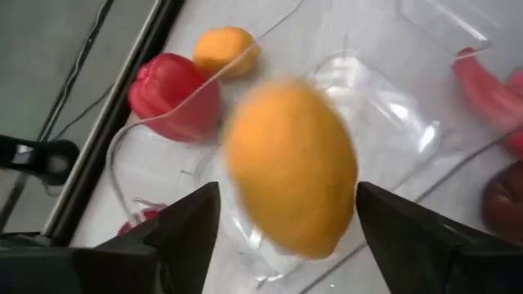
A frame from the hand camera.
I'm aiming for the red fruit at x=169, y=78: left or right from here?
left
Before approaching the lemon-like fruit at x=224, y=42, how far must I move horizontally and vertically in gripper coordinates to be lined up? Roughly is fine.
53 mm left, 67 mm up
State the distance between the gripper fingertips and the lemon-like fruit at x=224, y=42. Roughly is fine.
218 mm
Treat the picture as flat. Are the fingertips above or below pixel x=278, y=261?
above
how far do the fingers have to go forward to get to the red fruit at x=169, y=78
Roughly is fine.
149 mm
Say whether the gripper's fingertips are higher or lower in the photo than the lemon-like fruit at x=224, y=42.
lower
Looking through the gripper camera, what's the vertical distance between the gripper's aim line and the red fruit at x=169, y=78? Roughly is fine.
34 mm up
